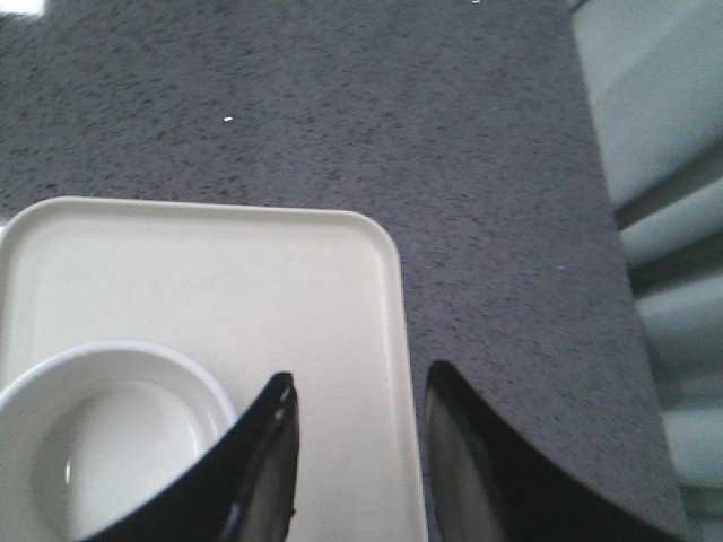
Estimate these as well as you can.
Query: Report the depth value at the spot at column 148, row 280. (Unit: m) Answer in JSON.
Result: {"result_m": 0.310}
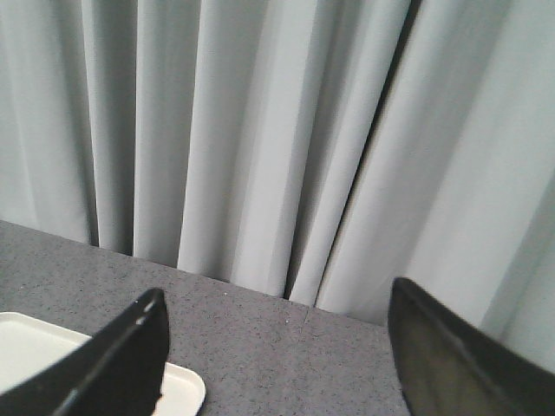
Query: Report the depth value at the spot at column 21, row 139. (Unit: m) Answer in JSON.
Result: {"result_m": 0.689}
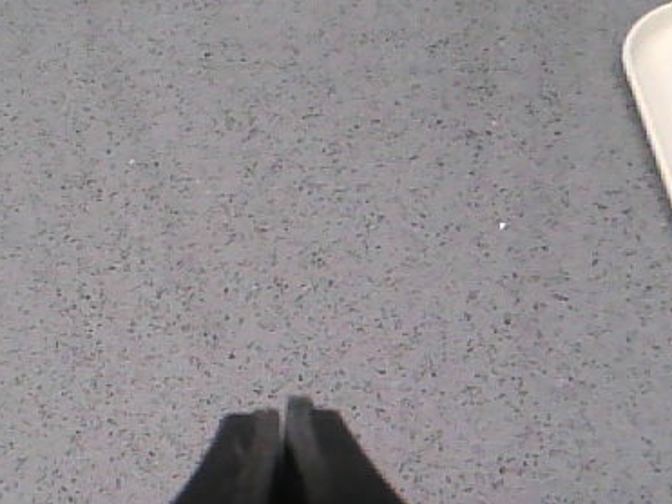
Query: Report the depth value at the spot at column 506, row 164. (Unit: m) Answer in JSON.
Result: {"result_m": 0.416}
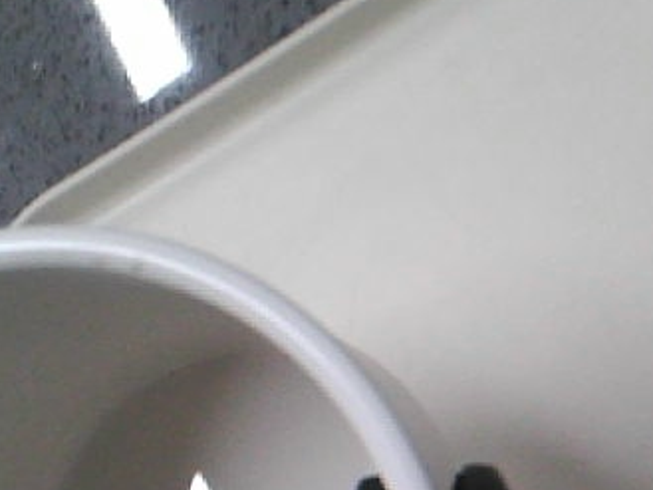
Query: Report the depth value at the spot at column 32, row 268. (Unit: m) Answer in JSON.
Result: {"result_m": 0.120}
